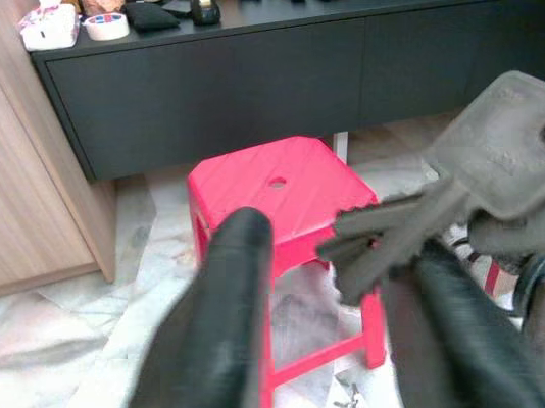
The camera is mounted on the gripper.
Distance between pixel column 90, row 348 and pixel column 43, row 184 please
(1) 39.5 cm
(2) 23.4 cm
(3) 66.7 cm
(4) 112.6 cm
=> 1
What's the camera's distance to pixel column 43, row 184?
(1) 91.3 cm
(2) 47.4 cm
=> 1
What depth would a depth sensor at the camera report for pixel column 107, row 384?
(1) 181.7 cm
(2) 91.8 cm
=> 2
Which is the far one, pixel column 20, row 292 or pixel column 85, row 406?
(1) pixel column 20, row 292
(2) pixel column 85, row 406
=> 1
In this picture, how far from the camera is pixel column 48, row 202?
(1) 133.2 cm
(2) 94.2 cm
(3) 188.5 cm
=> 2
